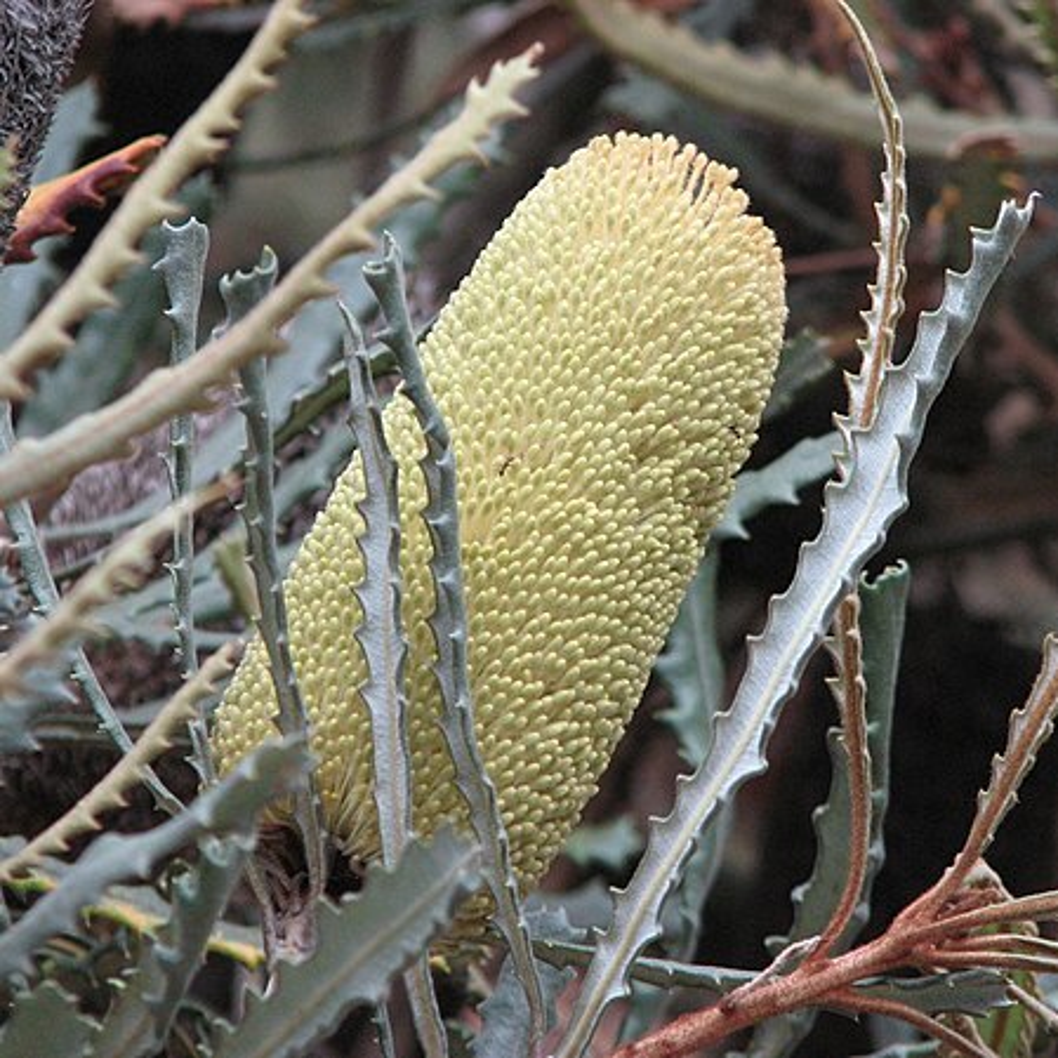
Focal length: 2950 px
At full length, the cream-colored flower cone measures close to 14.1 cm.
Width-wise, the cream-colored flower cone comes in at 6.2 cm.
In camera coordinates, the cream-colored flower cone has a depth of 53.3 cm.
